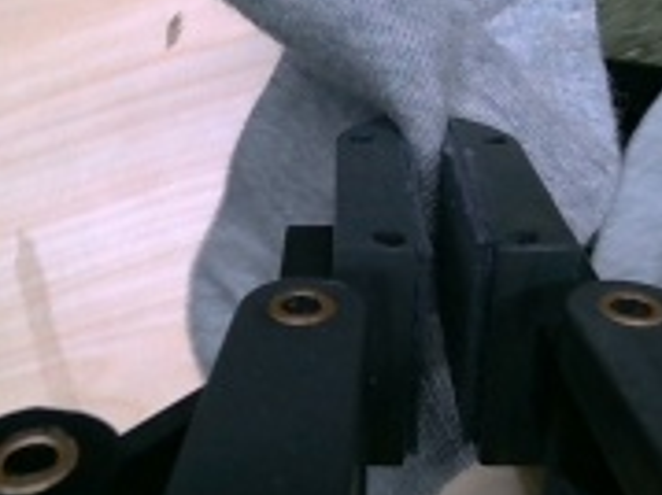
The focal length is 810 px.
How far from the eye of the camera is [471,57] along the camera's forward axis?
0.14 metres

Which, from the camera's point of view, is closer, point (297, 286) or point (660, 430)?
point (660, 430)

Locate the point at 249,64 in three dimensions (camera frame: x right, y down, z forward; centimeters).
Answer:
(-3.3, -7.6, 32.9)

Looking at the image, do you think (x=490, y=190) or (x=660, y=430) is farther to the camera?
(x=490, y=190)

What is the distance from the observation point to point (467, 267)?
91mm

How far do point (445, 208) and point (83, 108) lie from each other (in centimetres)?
25.9

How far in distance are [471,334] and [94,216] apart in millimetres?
256

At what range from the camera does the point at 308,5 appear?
0.361ft

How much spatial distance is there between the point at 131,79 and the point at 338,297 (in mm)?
277

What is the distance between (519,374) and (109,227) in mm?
256

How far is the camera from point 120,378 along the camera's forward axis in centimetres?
30.4

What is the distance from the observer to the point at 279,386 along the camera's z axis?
67mm

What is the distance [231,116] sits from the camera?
325mm

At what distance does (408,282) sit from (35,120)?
0.28 m

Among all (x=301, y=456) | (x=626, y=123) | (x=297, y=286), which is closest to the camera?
(x=301, y=456)

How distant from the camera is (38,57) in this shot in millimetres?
339

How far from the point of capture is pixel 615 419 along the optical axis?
0.215ft

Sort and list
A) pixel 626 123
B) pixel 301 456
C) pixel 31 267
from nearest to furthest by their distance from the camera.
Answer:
pixel 301 456, pixel 626 123, pixel 31 267

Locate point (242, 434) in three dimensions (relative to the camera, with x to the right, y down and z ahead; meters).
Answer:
(-0.007, 0.014, 0.062)

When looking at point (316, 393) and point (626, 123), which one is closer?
point (316, 393)

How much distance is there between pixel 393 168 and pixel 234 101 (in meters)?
0.23

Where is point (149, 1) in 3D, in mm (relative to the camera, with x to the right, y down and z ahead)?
(-77, -106, 340)

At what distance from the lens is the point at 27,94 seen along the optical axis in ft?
1.10
